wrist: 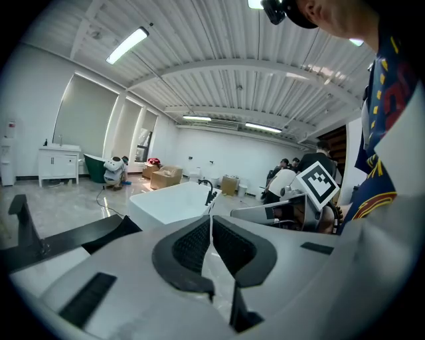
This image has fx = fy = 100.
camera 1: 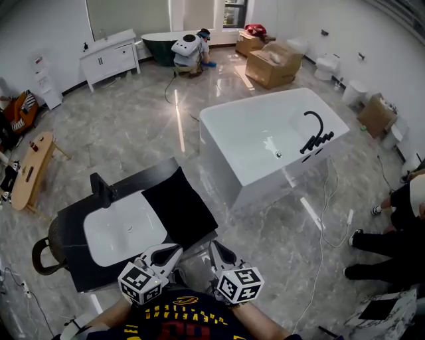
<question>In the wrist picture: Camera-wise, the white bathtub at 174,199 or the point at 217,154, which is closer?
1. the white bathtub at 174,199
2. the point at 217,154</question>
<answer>1.</answer>
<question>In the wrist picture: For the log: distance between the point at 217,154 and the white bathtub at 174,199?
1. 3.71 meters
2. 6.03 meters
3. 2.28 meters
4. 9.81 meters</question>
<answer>1.</answer>
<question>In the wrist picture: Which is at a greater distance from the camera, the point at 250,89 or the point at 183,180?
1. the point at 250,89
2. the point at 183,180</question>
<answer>2.</answer>
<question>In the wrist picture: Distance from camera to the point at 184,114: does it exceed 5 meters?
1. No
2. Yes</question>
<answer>1.</answer>
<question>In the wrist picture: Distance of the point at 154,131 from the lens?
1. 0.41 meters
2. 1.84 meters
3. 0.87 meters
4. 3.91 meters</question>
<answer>4.</answer>
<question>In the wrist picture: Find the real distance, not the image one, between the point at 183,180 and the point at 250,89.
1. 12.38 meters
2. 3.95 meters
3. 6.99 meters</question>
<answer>2.</answer>
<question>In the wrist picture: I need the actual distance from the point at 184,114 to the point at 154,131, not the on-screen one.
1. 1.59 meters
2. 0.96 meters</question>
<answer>1.</answer>
